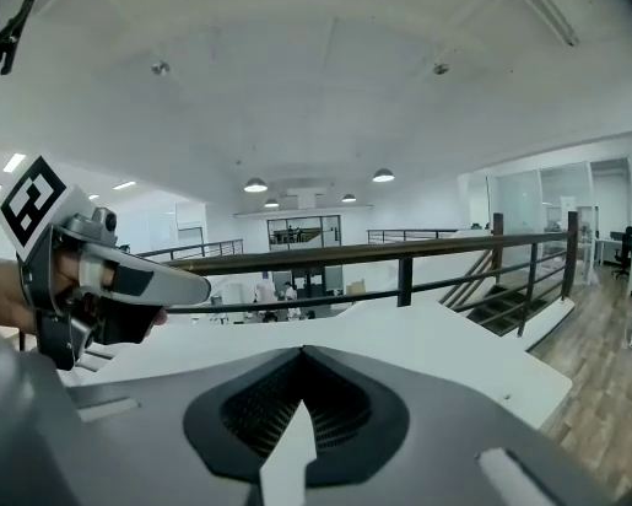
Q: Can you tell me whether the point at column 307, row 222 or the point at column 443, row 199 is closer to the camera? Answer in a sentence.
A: The point at column 443, row 199 is closer.
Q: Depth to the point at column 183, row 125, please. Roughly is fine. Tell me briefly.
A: Approximately 2.6 m.
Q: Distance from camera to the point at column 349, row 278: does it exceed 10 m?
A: no
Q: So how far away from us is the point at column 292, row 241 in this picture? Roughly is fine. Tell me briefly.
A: Somewhere near 7.1 m.
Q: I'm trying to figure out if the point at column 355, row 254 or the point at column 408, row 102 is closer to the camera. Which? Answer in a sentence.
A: That's the point at column 355, row 254.
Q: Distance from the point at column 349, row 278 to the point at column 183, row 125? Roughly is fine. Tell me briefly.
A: Somewhere around 7.7 m.
